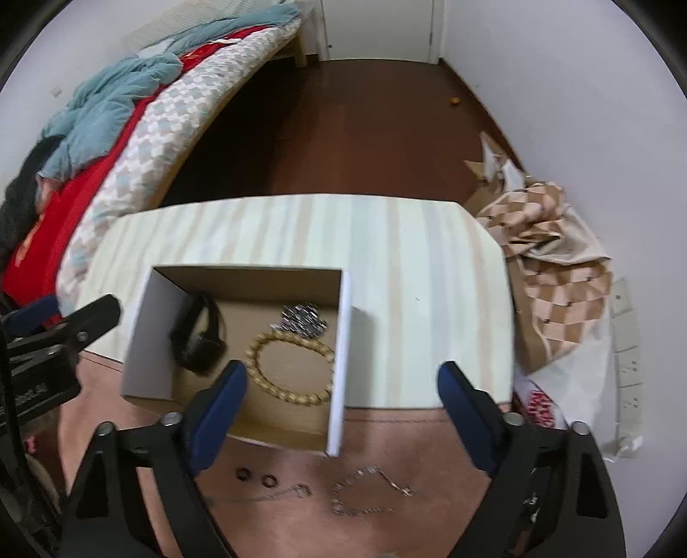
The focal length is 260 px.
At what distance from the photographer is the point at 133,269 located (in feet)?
0.90

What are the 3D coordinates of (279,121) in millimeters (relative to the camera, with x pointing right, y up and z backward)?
(-312, 844, -1095)

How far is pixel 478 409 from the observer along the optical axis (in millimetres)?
73

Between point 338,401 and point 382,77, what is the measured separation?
6.063ft

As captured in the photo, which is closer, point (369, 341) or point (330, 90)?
point (369, 341)

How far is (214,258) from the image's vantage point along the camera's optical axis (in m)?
0.27

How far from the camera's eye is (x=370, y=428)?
195mm

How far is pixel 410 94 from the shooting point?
116.0 cm

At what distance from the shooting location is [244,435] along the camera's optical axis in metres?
0.14

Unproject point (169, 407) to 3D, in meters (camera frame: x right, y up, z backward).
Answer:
(-0.148, -0.100, -0.176)

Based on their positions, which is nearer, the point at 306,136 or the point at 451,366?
the point at 451,366

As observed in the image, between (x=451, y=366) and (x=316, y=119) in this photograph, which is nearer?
(x=451, y=366)

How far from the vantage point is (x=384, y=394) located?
206 mm

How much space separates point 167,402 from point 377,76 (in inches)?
74.34

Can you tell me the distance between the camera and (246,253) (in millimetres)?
267

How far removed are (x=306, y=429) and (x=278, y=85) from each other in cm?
186.9

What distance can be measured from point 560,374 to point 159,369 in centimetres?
70.4
